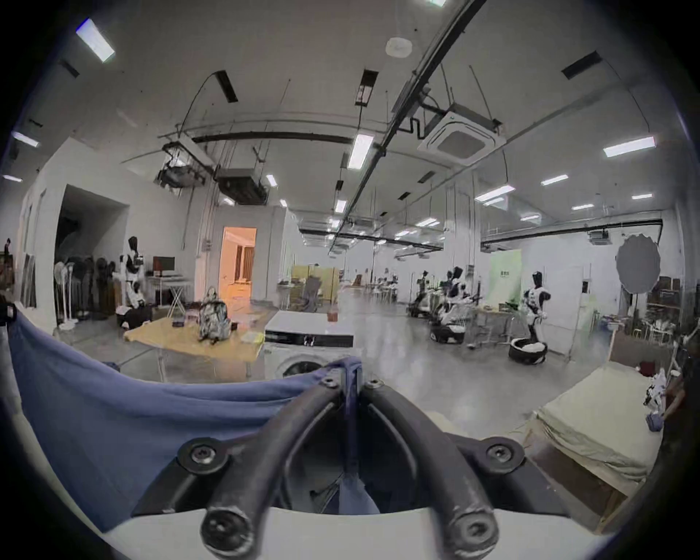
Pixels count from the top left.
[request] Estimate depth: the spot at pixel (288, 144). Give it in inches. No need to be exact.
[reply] 214
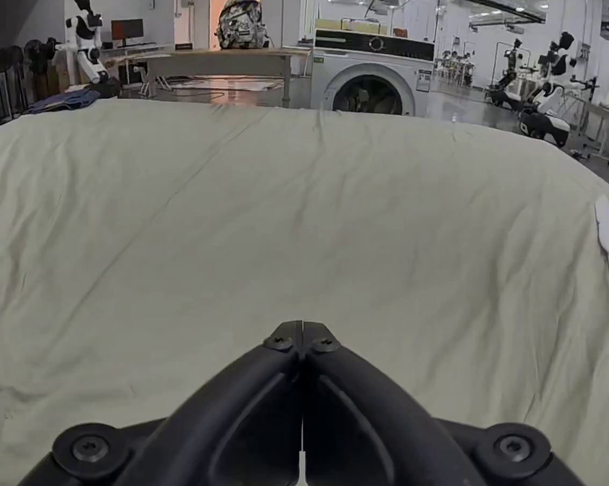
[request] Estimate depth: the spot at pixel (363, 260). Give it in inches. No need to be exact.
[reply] 13
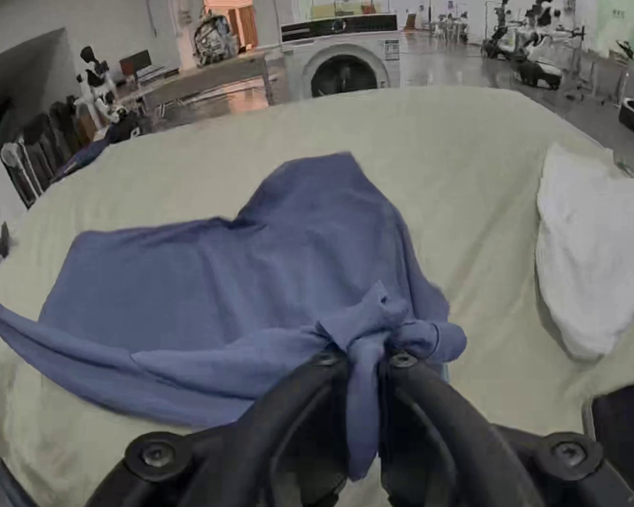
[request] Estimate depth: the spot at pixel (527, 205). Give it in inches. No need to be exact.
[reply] 12
